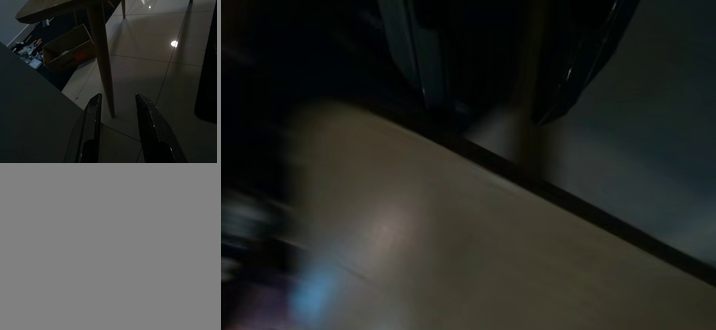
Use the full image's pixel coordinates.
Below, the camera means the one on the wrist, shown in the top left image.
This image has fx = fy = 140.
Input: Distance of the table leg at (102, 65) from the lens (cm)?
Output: Approximately 52.6 centimeters
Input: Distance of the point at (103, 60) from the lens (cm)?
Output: Approximately 50.8 centimeters
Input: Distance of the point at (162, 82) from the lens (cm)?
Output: Approximately 90.3 centimeters
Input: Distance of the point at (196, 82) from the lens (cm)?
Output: Approximately 83.5 centimeters
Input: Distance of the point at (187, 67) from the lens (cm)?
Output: Approximately 89.9 centimeters
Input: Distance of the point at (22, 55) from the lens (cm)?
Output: Approximately 153.0 centimeters
